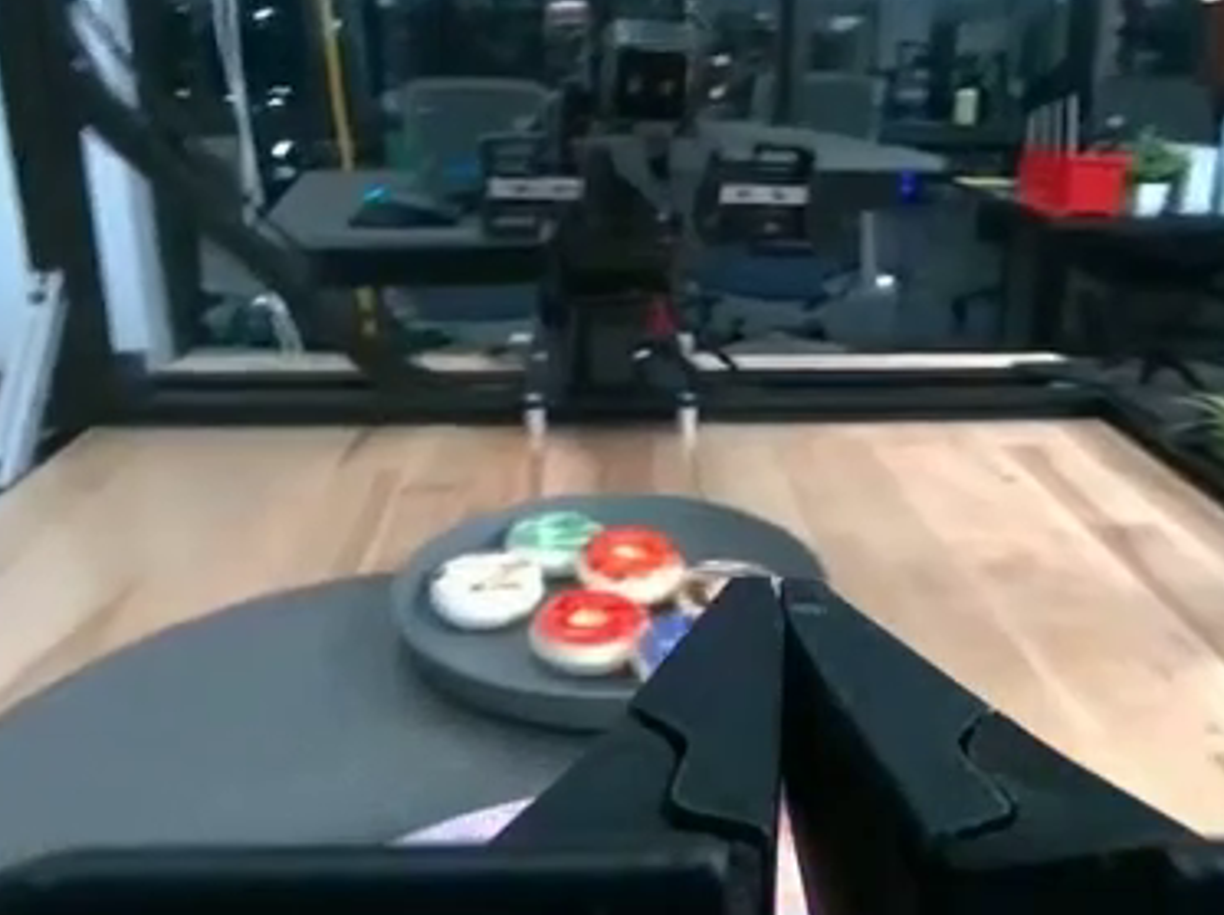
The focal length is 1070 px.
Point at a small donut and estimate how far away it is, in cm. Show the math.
Position in the image: (487, 591)
Endpoints: (431, 600), (547, 581)
Size in pixels = √((547 − 431)² + (600 − 581)²) = 118 px
Real size ≈ 5.2 cm
Distance from the camera = focal length × real size ÷ size in pixels = 1070 × 5.2 ÷ 118 = 47.2 cm
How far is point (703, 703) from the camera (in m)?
0.075
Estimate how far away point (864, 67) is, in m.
3.295
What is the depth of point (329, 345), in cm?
73.6
